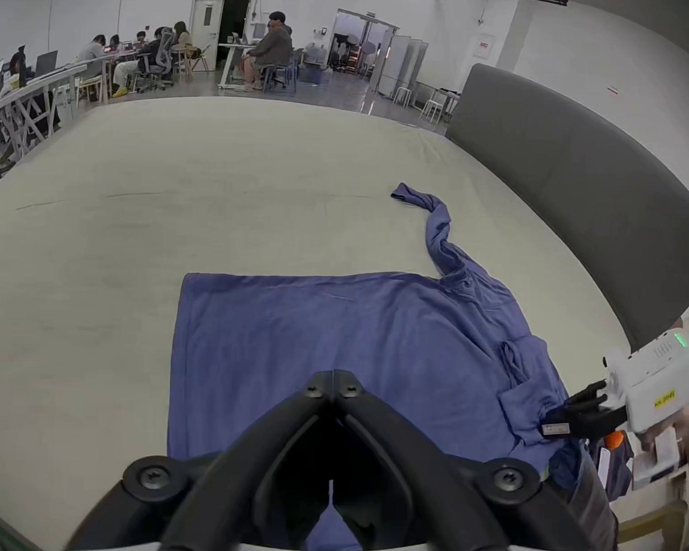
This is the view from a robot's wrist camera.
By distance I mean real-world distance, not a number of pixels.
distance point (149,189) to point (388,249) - 0.46 m
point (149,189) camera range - 0.38 m
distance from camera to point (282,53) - 2.72 m
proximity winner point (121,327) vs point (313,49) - point (121,327)
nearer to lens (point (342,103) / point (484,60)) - point (342,103)
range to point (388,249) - 0.43 m
